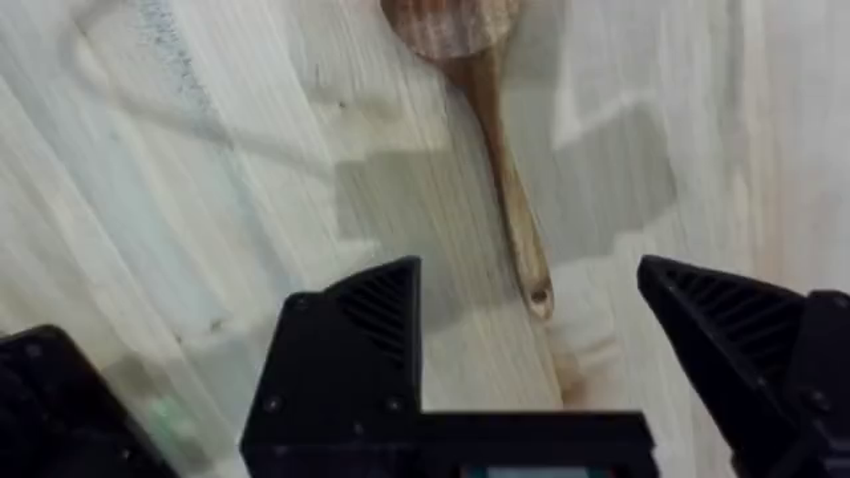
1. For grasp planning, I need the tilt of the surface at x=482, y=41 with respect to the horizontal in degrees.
approx. 2 degrees
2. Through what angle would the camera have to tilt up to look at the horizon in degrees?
approx. 67 degrees
